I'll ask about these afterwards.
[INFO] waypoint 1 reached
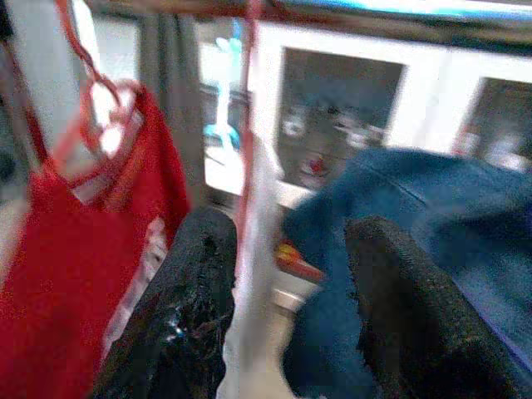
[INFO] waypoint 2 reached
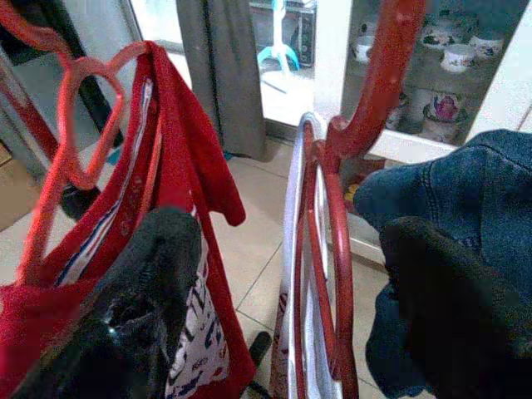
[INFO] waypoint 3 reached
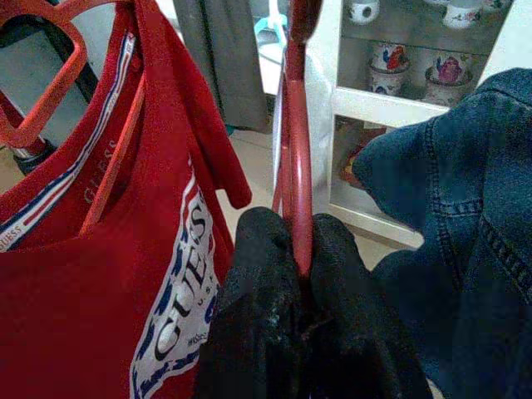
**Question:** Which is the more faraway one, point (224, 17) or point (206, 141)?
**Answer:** Point (224, 17)

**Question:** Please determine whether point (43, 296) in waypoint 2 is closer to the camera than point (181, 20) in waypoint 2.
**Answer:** Yes

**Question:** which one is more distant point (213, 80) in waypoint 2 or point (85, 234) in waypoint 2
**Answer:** Point (213, 80) in waypoint 2

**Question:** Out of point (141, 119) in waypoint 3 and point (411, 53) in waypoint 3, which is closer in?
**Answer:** Point (141, 119) in waypoint 3

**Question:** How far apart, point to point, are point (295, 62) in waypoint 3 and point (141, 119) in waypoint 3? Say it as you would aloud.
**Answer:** Eighteen centimetres

